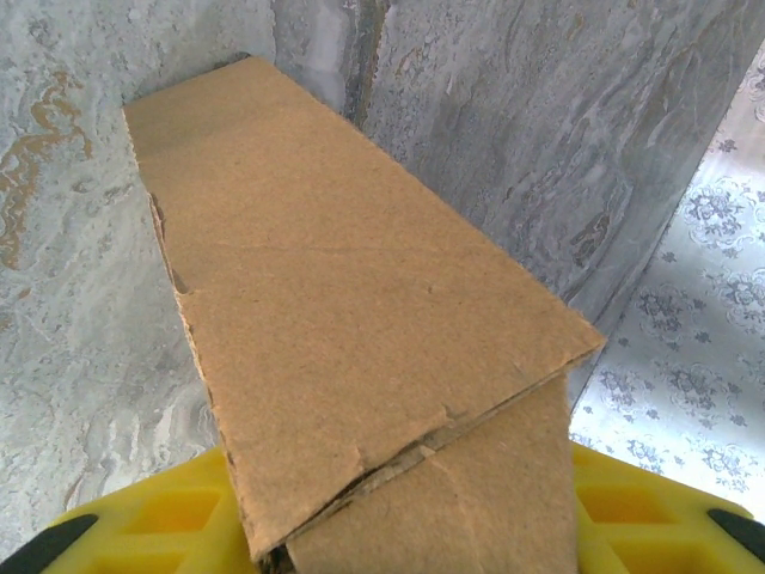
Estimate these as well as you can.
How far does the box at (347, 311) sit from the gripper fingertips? 1.3 in
